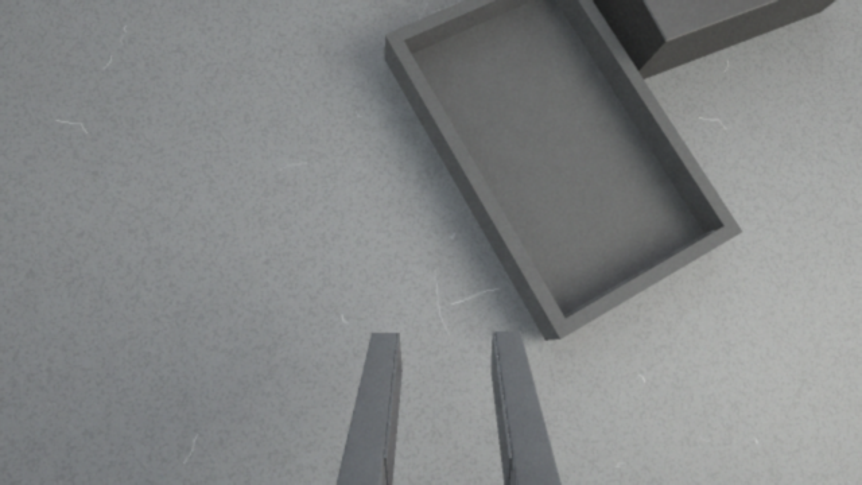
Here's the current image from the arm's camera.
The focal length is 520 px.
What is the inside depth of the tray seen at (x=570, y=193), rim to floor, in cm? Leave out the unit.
1.3
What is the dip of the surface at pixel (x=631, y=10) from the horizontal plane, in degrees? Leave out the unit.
90
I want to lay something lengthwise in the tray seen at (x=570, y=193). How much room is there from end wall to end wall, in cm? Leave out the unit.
12.8
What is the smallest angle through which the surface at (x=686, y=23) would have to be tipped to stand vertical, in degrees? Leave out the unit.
89
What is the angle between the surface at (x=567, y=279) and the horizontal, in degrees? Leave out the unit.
0
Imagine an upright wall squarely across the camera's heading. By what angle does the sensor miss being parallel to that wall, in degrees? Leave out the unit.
77
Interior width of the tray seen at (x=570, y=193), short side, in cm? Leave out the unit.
7.7
